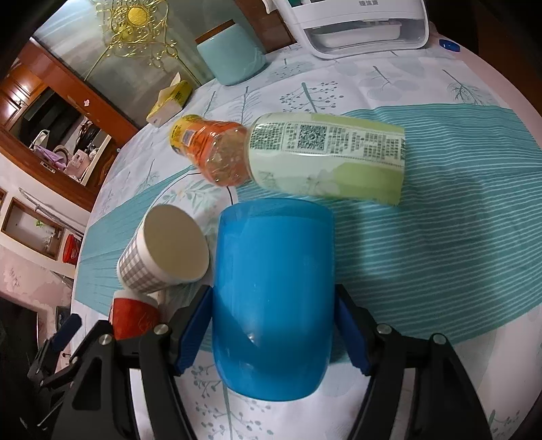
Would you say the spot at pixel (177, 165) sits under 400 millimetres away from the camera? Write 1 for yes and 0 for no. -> 1
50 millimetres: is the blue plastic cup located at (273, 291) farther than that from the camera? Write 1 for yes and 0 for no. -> 1
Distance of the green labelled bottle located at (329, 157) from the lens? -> 110 millimetres
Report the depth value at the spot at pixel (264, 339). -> 88 millimetres
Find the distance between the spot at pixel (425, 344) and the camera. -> 63 millimetres
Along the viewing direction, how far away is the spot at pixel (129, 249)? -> 150 millimetres
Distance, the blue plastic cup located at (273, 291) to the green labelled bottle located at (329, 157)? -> 80 millimetres
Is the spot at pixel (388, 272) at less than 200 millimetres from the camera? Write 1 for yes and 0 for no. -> 1
